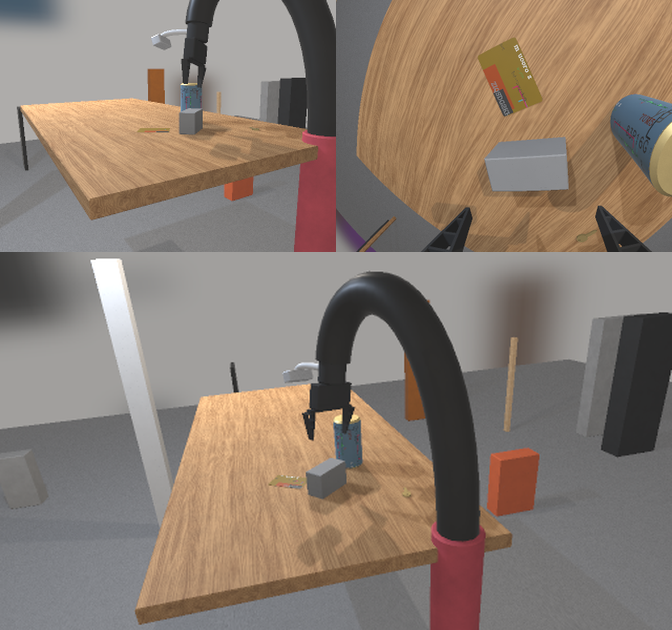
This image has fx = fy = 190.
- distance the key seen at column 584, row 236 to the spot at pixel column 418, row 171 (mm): 311
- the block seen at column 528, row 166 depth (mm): 186
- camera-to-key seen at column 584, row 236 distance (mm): 250
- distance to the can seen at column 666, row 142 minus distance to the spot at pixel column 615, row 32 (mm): -90
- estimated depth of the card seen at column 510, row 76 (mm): 224
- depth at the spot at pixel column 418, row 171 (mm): 313
